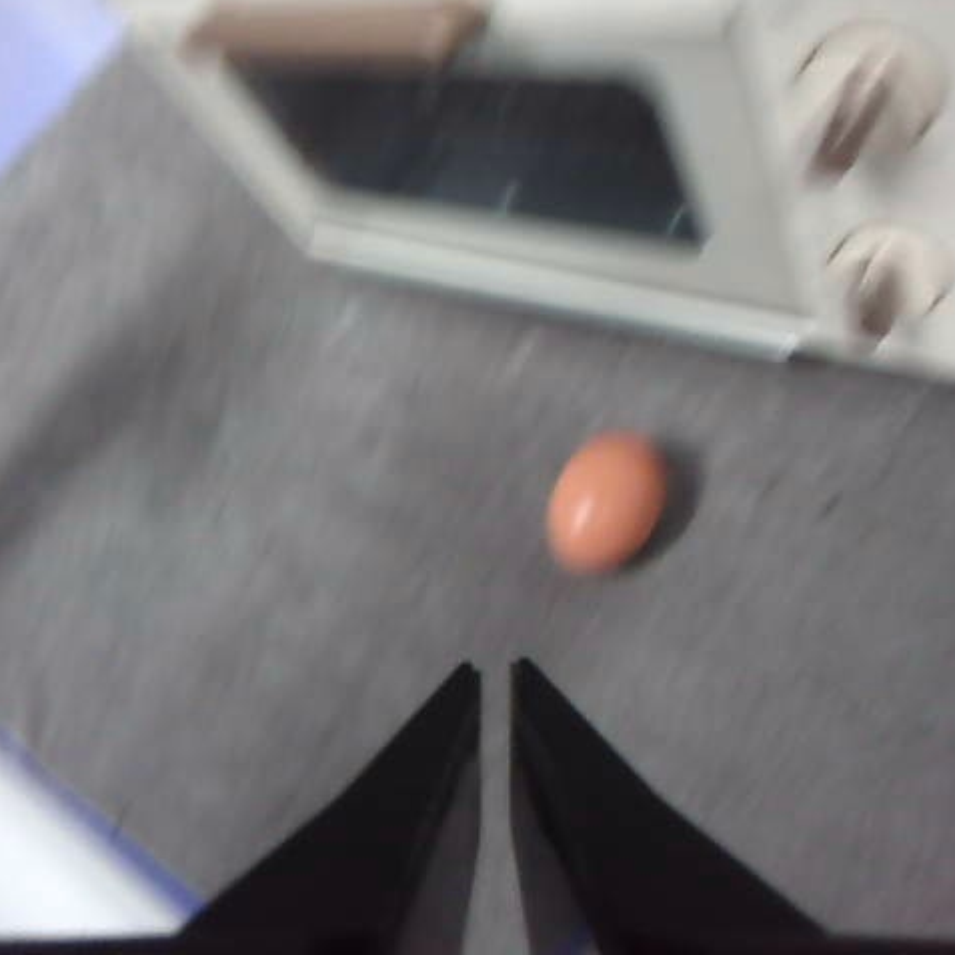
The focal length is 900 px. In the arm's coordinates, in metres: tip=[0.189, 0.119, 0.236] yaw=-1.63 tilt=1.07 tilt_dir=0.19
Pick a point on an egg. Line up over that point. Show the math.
Egg: at (607, 503)
Going straight down, the gripper lands at: (778, 953)
Offset right in the image: about -0.028 m
Offset up in the image: about 0.149 m
Image right, in the arm's axes = (cos(yaw), sin(yaw)) = (cos(-1.63), sin(-1.63)) = (-0.059, -0.998)
Image up, in the arm's axes = (-sin(yaw), cos(yaw)) = (0.998, -0.059)
Move = offset right * image right + offset up * image up = -0.028 * (-0.059, -0.998) + 0.149 * (0.998, -0.059) = (0.150, 0.019) m
Goal = tip + move = (0.189, 0.119) + (0.150, 0.019) = (0.339, 0.138) m
Length of the move = sqrt(0.150^2 + 0.019^2) = 0.151 m
Lined up before the move (within 0.02 m)? 0.151 >= 0.02, so no
